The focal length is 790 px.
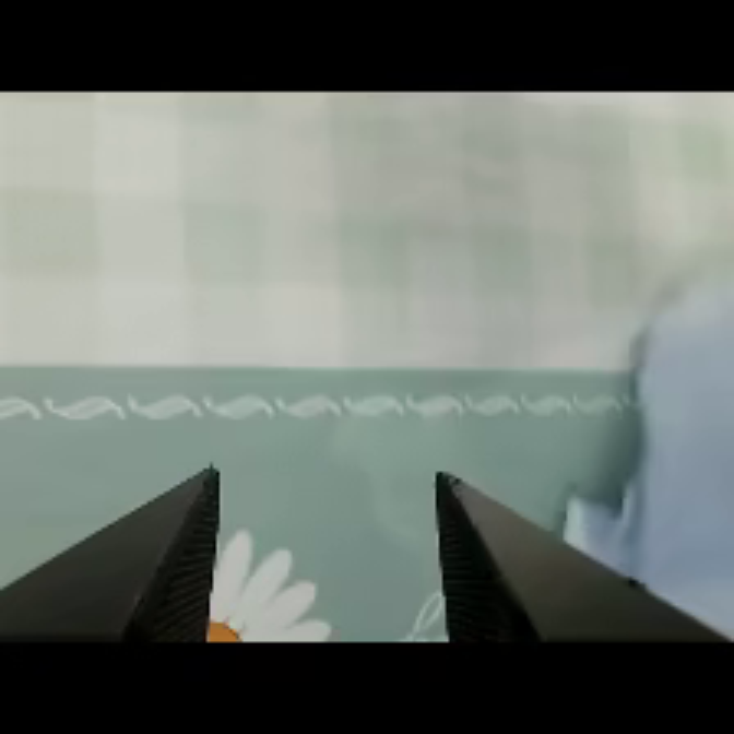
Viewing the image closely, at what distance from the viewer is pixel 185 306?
14.28 inches

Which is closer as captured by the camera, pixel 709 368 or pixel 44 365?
pixel 44 365

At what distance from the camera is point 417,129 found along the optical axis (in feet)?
1.391

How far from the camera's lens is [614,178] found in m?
0.469

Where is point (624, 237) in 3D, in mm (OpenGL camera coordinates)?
(167, 84, -466)

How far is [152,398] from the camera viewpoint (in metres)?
0.351

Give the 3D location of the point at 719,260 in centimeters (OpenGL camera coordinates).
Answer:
(23.5, 7.5, -49.1)

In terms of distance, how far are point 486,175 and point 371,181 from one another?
7.1 centimetres

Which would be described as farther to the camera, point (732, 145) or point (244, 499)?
point (732, 145)

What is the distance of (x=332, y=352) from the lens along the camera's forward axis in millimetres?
386

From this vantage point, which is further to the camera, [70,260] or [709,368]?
[709,368]

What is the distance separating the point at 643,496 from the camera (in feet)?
1.452

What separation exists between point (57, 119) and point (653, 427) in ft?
1.160

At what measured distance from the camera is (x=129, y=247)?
0.357 m

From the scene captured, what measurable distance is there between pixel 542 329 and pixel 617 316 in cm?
5.4

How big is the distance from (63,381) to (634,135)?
362mm

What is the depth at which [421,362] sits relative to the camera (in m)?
0.403

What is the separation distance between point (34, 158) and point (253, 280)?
4.34 inches

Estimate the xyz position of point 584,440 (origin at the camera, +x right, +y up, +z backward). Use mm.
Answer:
(134, -34, -434)

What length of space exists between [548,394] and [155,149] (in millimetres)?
239

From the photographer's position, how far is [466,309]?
41.8cm
